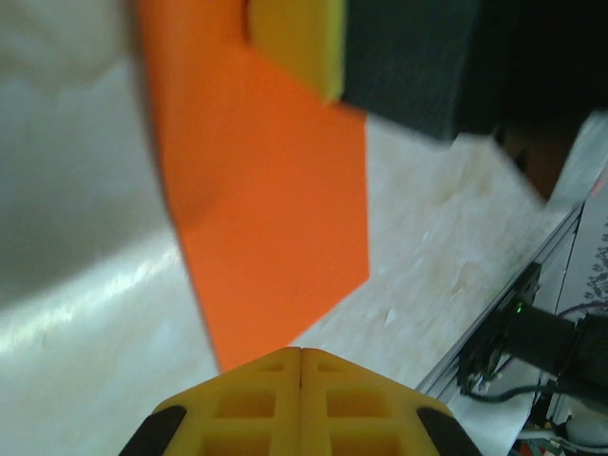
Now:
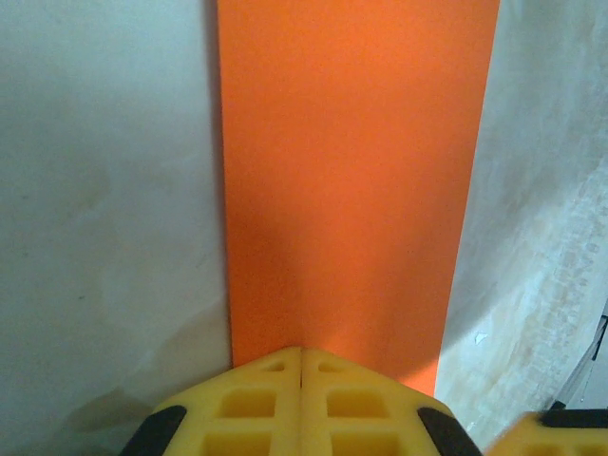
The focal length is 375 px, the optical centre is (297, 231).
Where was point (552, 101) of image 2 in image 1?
out of view
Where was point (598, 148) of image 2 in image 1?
out of view
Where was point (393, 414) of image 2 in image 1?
on the gripper
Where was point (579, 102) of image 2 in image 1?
out of view
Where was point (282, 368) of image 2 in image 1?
on the gripper
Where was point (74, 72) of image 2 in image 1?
out of view
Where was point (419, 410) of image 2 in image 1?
on the gripper
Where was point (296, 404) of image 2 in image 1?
on the gripper
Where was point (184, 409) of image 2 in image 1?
on the gripper
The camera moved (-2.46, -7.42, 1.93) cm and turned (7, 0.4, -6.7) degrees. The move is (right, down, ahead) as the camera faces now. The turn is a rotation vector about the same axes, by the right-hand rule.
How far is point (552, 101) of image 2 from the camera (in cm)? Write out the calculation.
Same point in image 1: out of view, so can't triangulate
Depth: about 16.4 cm
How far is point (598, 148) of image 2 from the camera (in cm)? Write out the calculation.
Same point in image 1: out of view, so can't triangulate
Depth: about 24.4 cm
